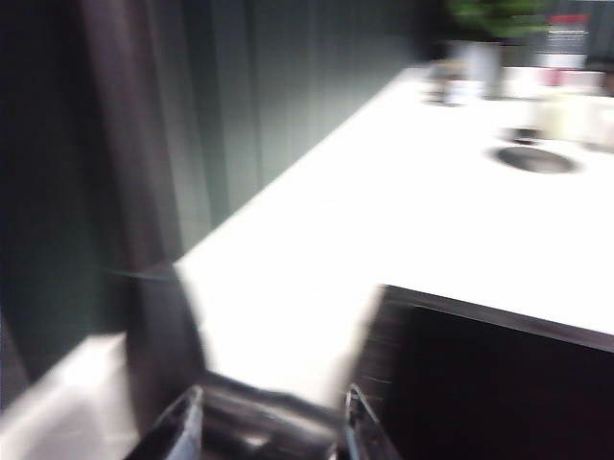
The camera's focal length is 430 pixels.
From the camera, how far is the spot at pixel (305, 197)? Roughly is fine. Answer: 48 centimetres
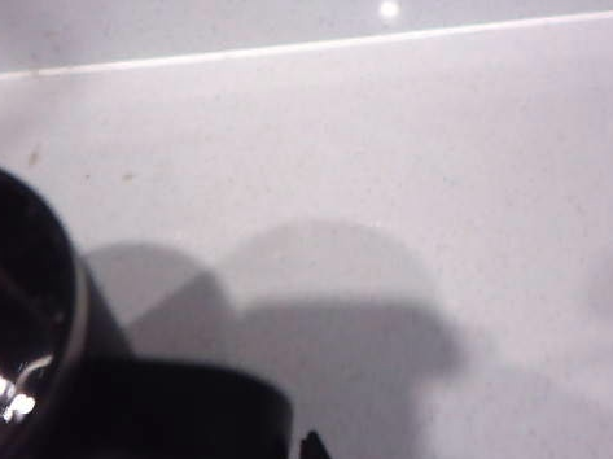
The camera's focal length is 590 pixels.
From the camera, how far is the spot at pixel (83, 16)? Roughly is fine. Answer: 29 centimetres
